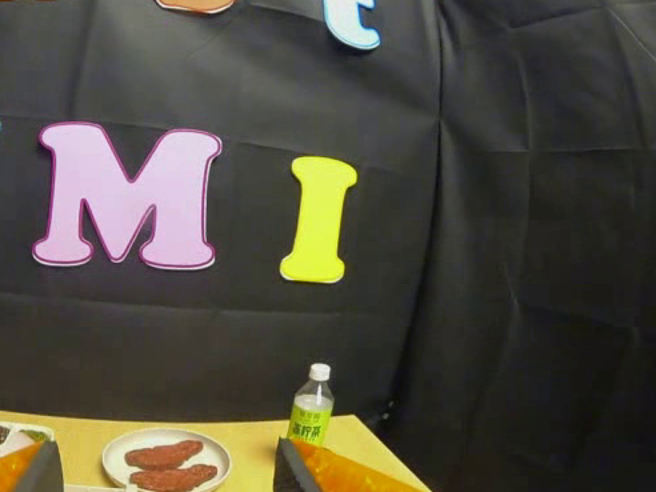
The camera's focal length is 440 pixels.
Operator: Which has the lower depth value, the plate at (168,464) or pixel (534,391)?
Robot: The plate at (168,464), it seems.
